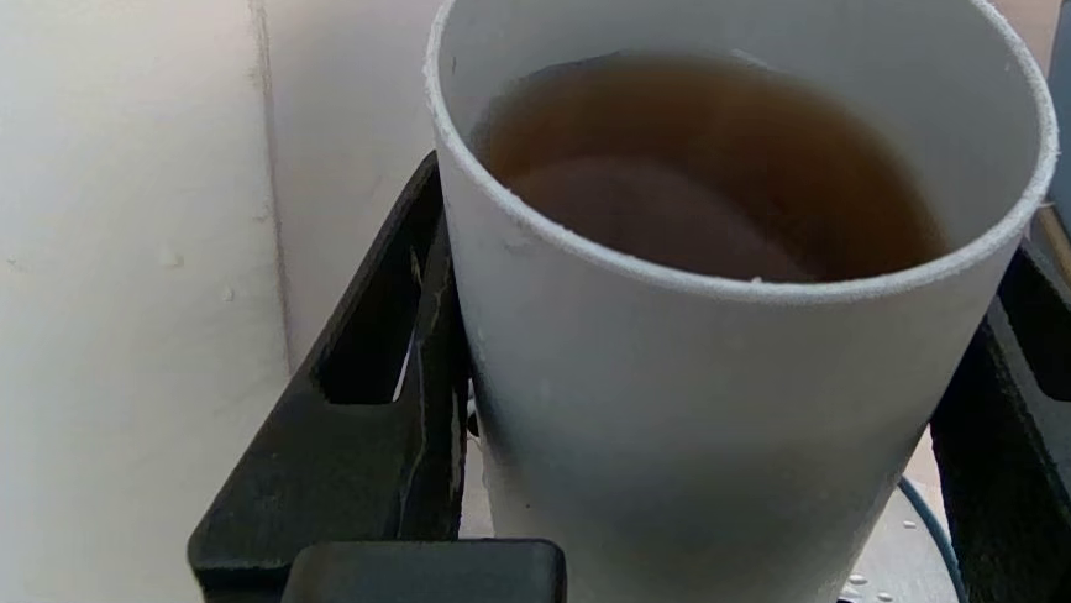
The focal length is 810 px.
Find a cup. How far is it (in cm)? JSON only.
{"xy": [704, 405], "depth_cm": 6.8}
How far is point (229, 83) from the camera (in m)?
0.103
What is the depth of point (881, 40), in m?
0.109
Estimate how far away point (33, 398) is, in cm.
10.5
